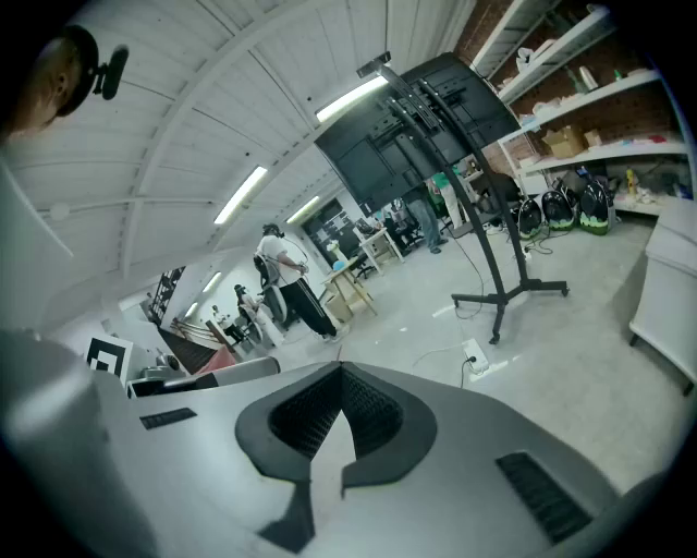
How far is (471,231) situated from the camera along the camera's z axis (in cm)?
80.8

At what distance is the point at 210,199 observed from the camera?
2117 millimetres

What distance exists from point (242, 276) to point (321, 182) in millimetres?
3468

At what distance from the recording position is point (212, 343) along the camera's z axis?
13.823 feet

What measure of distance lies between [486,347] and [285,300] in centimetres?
205.3

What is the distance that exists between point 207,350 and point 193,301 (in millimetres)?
1602

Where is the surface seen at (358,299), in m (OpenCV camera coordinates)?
(0.167, 0.228, 2.087)

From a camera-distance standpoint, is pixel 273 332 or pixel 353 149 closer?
pixel 353 149

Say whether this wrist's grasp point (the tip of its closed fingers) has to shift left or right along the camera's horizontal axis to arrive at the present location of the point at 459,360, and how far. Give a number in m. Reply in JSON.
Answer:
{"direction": "right", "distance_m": 0.717}

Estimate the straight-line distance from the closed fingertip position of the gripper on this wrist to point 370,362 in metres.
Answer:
1.43

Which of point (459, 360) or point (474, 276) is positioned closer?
point (459, 360)

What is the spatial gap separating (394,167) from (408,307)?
1364mm

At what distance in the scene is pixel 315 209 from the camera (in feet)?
14.50

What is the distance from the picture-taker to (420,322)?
4.615 ft

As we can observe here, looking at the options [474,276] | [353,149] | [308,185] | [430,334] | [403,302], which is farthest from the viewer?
[308,185]

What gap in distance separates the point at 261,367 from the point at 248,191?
2.81 meters

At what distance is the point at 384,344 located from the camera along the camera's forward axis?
145.3cm

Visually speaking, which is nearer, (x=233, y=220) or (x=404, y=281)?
(x=404, y=281)

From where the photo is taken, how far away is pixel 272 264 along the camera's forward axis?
6.328 ft

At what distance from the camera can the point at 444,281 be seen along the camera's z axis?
1.69m

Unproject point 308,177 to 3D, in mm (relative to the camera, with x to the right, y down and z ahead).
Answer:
(-919, -2596, 3663)

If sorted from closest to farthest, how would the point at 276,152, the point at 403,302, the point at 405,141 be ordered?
the point at 405,141 → the point at 403,302 → the point at 276,152

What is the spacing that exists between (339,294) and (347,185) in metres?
1.56

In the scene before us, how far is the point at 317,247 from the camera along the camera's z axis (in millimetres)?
4621

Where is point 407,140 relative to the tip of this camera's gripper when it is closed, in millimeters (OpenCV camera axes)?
(367, -873, 645)

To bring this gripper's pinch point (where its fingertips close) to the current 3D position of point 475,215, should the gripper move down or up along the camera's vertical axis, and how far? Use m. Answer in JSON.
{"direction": "up", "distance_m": 0.413}

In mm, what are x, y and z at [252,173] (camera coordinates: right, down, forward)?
(-1272, -1463, 1837)
